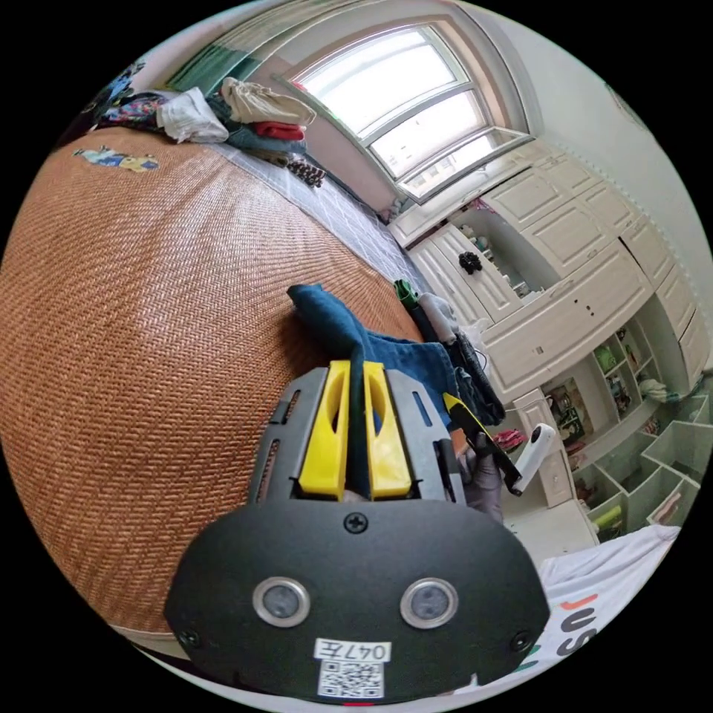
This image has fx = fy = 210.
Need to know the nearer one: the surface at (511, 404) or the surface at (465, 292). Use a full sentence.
Checking the surface at (511, 404) against the surface at (465, 292), the one with less depth is the surface at (511, 404).
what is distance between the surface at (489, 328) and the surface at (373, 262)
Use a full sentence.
The vector from the surface at (489, 328) to the surface at (373, 262) has a length of 179 cm.
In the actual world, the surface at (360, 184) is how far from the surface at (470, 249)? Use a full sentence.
Taking depth into account, the surface at (360, 184) and the surface at (470, 249) are 213 cm apart.
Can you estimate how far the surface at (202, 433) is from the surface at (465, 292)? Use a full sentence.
The surface at (202, 433) lies at a distance from the surface at (465, 292) of about 300 cm.
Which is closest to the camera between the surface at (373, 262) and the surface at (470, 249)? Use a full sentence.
Of the surface at (373, 262) and the surface at (470, 249), nearest the camera position is the surface at (373, 262).
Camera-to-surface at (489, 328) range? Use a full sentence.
Looking through the camera, the surface at (489, 328) is about 228 cm away.
